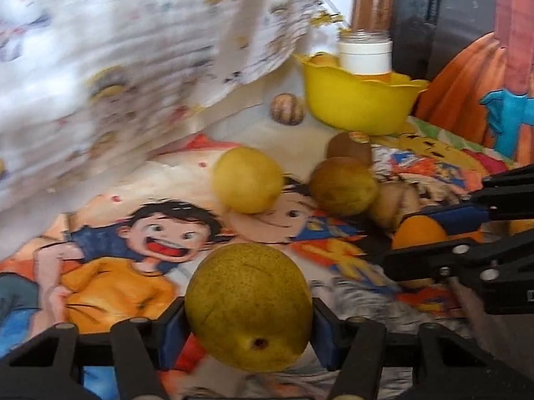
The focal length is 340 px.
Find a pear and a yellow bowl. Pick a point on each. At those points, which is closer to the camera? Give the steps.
Pear: pixel (247, 308), depth ≈ 11.3 cm
Yellow bowl: pixel (360, 105), depth ≈ 44.3 cm
Compare the depths: 11.3 < 44.3
Closer: pear
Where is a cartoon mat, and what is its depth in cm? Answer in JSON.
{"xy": [115, 270], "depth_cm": 21.2}
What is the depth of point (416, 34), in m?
0.677
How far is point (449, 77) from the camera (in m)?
0.691
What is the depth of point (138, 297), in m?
0.199
